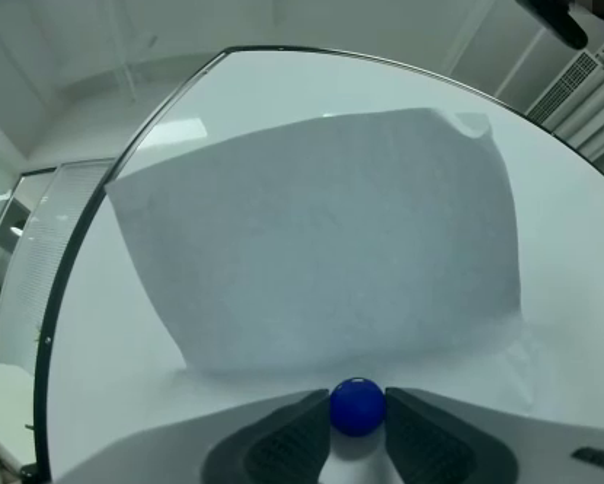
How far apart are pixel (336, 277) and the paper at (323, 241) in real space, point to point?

1.9 cm.

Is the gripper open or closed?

The gripper is closed around a blue object.

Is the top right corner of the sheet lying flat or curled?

It is curled.

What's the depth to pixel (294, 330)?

10.5 cm.

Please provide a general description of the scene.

A large plain sheet rests against a glossy white board with a dark edge. In the foreground, a dark two-fingered gripper holds a round blue object. Part of a pale room, including a slatted vent, is visible in the background.

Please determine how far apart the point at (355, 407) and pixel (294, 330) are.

5.4 cm.

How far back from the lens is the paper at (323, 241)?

10.7 cm.

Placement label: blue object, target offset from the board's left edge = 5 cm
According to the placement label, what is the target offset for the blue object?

5 cm

